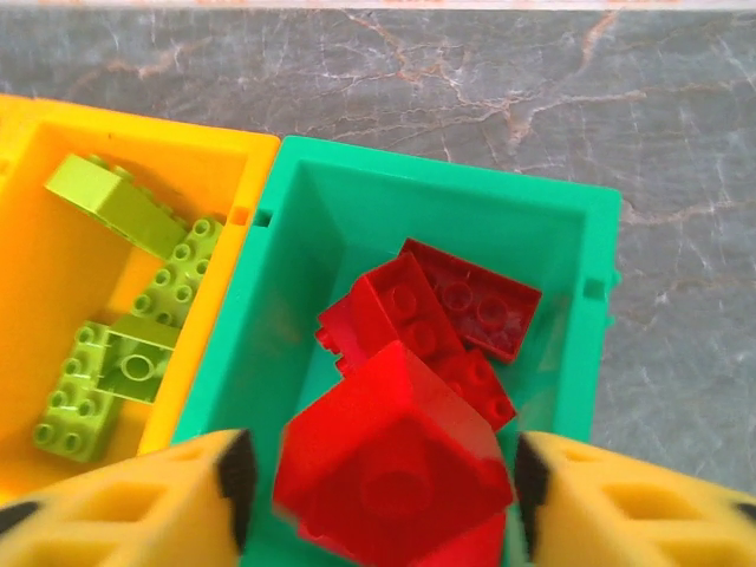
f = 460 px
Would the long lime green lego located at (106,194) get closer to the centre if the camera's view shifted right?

no

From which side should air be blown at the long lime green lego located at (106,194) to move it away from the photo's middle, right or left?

right

